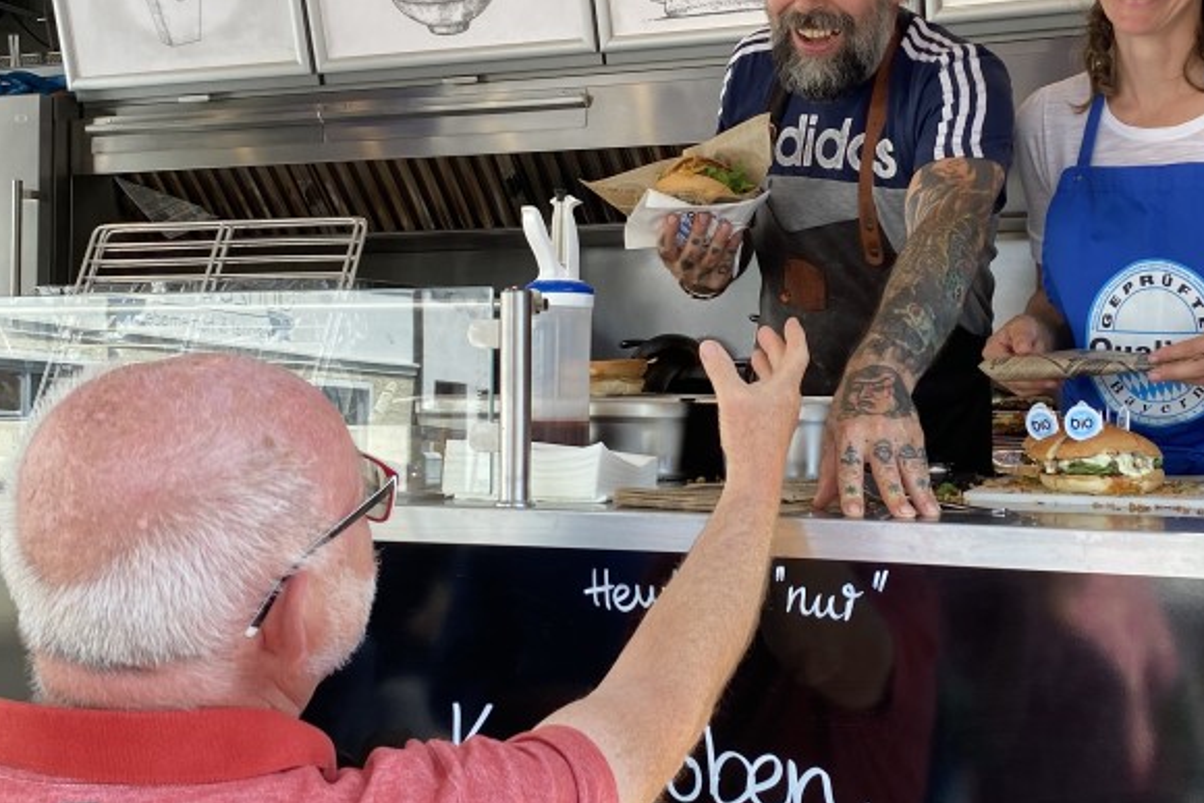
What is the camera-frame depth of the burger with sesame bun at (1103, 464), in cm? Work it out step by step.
Edge pixels: (1028, 454), (1162, 454)
Real span across the line of sight ≈ 16.9 cm
Apparent span = 1162 - 1028 = 134 px
Focal length ≈ 1530 px
Distance = focal length × real span / apparent span = 1530 × 16.9 / 134 = 193.0 cm
